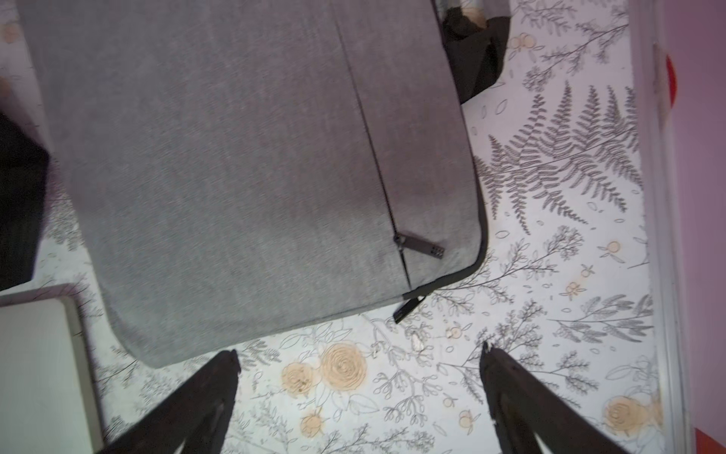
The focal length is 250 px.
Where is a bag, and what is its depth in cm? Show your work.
Location: (258, 129)
Endpoints: (68, 190), (454, 85)
Span in the image = √((454 - 68)² + (190 - 85)²) = 400 px
Real span ≈ 29.0 cm
Depth = focal length × real span / span in the image = 250 × 29.0 / 400 = 18.1 cm
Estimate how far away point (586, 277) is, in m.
0.20
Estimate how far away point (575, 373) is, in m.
0.20
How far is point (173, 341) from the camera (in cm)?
19.7
